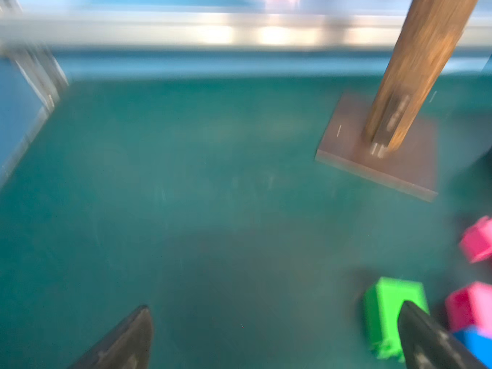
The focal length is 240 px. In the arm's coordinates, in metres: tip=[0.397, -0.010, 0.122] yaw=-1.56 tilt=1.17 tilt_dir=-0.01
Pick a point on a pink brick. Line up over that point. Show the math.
Pink brick: at (479, 304)
Going straight down, the gripper lands at: (266, 344)
Offset right in the image ≈ 0.156 m
Offset up in the image ≈ 0.018 m
Image right, in the arm's axes = (cos(yaw), sin(yaw)) = (cos(-1.56), sin(-1.56)) = (0.011, -1.000)
Image up, in the arm's axes = (-sin(yaw), cos(yaw)) = (1.000, 0.011)
Move = offset right × image right + offset up × image up = 0.156 × (0.011, -1.000) + 0.018 × (1.000, 0.011) = (0.020, -0.156) m
Goal = tip + move = (0.397, -0.010) + (0.020, -0.156) = (0.417, -0.166) m
Distance to move = √(0.020² + (-0.156)²) = 0.157 m
Lined up to begin with (within 0.02 m)? 0.157 ≥ 0.02, so no
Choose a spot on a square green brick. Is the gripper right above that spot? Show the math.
Square green brick: at (384, 298)
Going straight down, the gripper lands at: (266, 344)
Offset right in the image ≈ 0.085 m
Offset up in the image ≈ 0.022 m
Image right, in the arm's axes = (cos(yaw), sin(yaw)) = (cos(-1.56), sin(-1.56)) = (0.011, -1.000)
Image up, in the arm's axes = (-sin(yaw), cos(yaw)) = (1.000, 0.011)
Move = offset right × image right + offset up × image up = 0.085 × (0.011, -1.000) + 0.022 × (1.000, 0.011) = (0.023, -0.085) m
Goal = tip + move = (0.397, -0.010) + (0.023, -0.085) = (0.420, -0.095) m
Distance to move = √(0.023² + (-0.085)²) = 0.088 m
Lined up (within 0.02 m)? 0.088 ≥ 0.02, so no
